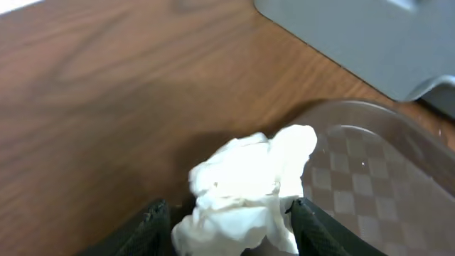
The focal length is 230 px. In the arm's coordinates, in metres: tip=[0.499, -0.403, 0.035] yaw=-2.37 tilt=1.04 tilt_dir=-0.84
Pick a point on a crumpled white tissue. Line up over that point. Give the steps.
Crumpled white tissue: pixel (244, 185)
Going straight down, the gripper lands at: (227, 210)
Gap right in the image ~ 0.006 m
Gap up in the image ~ 0.009 m
Image right, in the arm's axes = (cos(yaw), sin(yaw)) = (cos(-2.37), sin(-2.37)) = (-0.717, -0.697)
Image up, in the arm's axes = (-sin(yaw), cos(yaw)) = (0.697, -0.717)
Move = gap right * image right + gap up * image up = 0.006 * (-0.717, -0.697) + 0.009 * (0.697, -0.717) = (0.002, -0.011) m
Target = tip + move = (0.499, -0.403) + (0.002, -0.011) = (0.501, -0.414) m
Distance to move = sqrt(0.002**2 + (-0.011)**2) = 0.011 m
Lined up before moving (within 0.02 m)? 0.011 < 0.02, so yes
